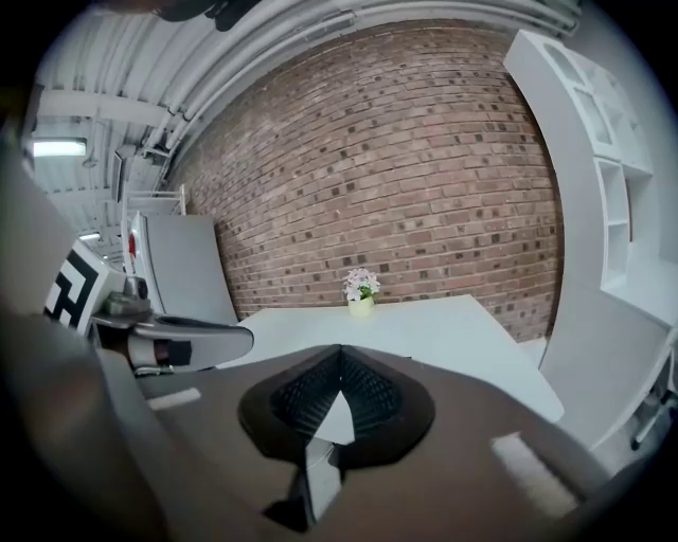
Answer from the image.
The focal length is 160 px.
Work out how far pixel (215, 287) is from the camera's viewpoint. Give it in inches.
Approximately 38.1 inches
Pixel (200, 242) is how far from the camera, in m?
Approximately 0.885 metres
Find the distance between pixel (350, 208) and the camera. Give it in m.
Approximately 0.727 metres
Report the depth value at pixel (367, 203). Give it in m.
Approximately 0.699 metres
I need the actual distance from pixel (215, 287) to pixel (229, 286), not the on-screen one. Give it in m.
Approximately 0.197 metres
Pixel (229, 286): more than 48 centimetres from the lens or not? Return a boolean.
True
